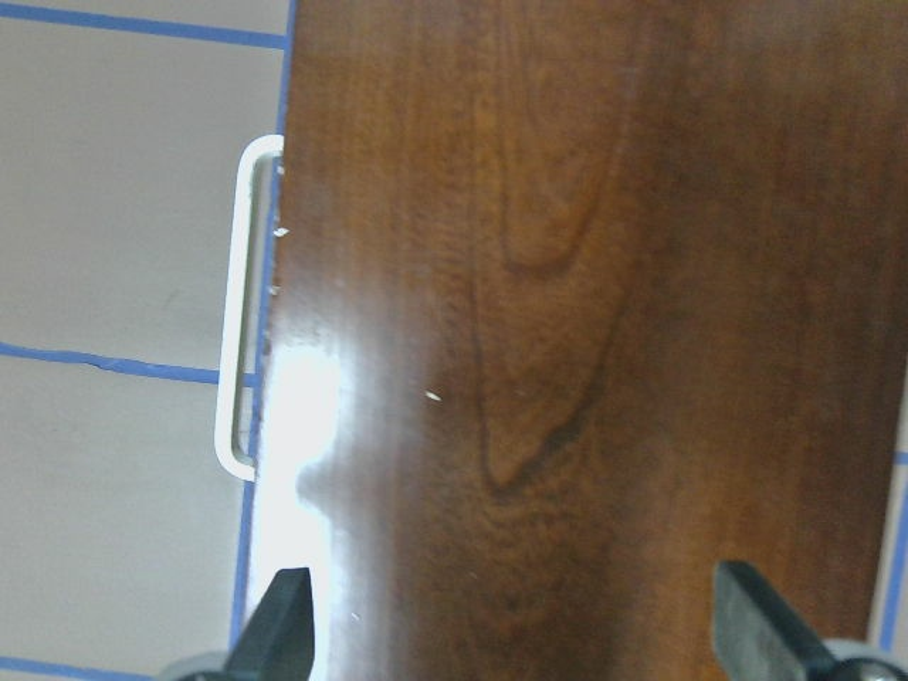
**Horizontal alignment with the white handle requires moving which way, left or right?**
left

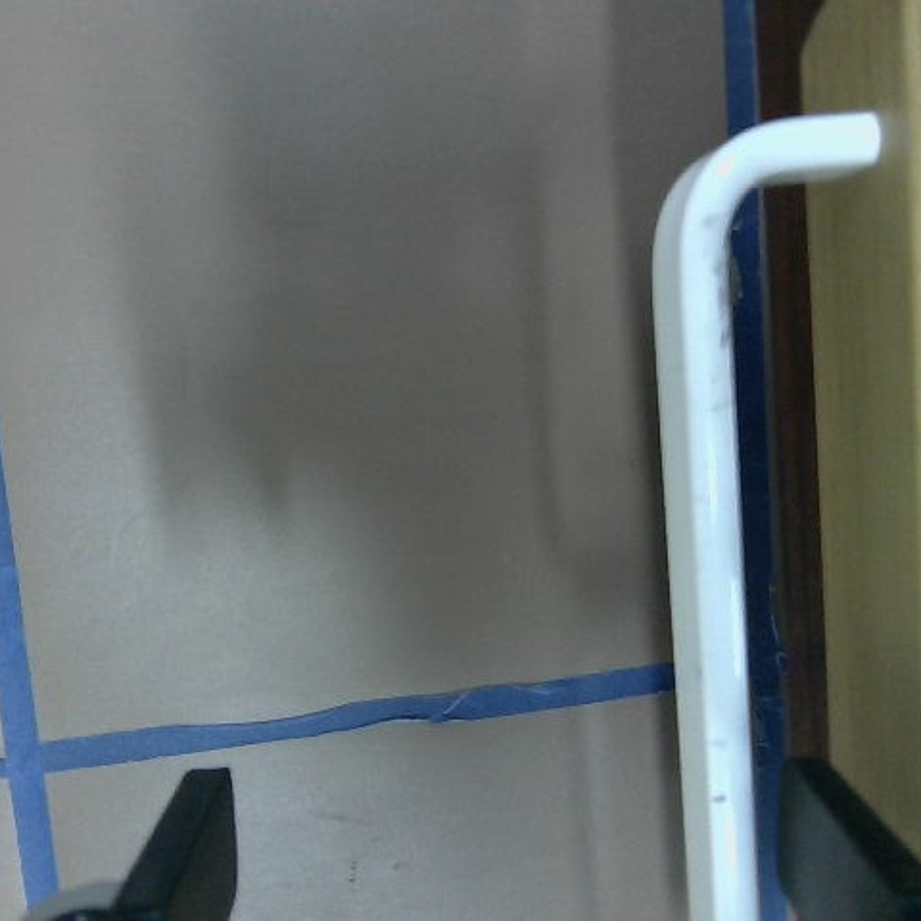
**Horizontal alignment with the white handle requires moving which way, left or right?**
right

